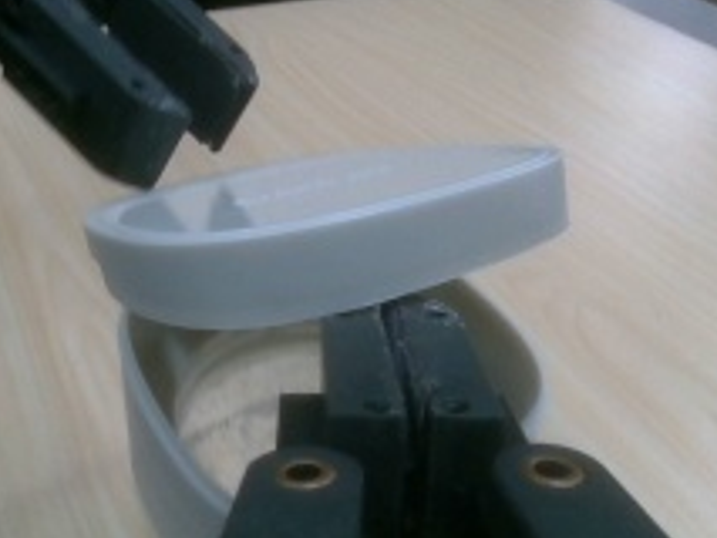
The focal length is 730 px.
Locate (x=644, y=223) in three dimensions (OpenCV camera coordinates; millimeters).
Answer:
(143, -22, 376)

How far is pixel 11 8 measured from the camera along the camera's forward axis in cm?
14.9

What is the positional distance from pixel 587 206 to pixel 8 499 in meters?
0.298

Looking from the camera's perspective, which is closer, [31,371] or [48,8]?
[48,8]

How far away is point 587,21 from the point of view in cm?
59.6

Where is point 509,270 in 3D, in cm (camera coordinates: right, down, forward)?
(6.7, 0.1, 33.3)

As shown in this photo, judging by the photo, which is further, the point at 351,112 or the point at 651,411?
the point at 351,112

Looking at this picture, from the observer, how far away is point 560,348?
298mm

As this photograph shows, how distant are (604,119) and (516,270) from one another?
17.7cm

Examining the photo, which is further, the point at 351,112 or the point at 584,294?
the point at 351,112

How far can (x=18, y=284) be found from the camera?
0.290 metres

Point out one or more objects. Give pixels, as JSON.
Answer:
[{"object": "white collar", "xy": [149, 455]}]

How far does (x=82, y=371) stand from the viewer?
10.21 inches

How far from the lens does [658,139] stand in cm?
44.9

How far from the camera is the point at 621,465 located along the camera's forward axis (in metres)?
0.256

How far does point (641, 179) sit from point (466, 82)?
0.131 meters

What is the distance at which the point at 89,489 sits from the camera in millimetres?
223

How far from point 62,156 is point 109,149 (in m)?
0.238
